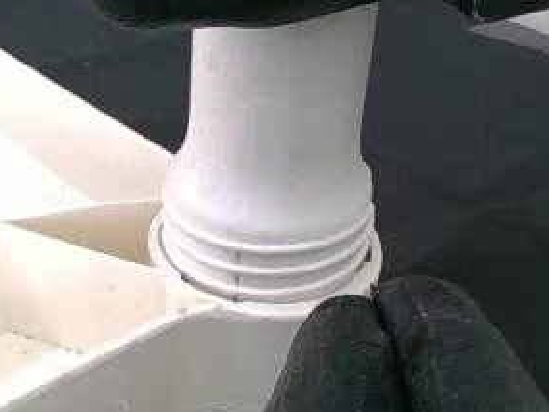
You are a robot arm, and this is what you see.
How far is the surface at (110, 282) away from the surface at (153, 230)? approximately 0.7 in
How far is the surface at (97, 126) away from the surface at (45, 122)? approximately 1.2 in
How far is the surface at (230, 237) away from the surface at (261, 293)? approximately 0.6 in
distance camera the surface at (153, 230) approximately 8.1 in
From where the camera stands, is the surface at (45, 122) or the surface at (261, 293) closer? the surface at (261, 293)
Is it more than 20 in from the camera to the surface at (230, 237)? (Y/N) N
What's the range from the camera to the surface at (299, 166)? approximately 7.2 in
For this photo, is the surface at (97, 126) or the surface at (110, 282) closer to the camera? the surface at (110, 282)
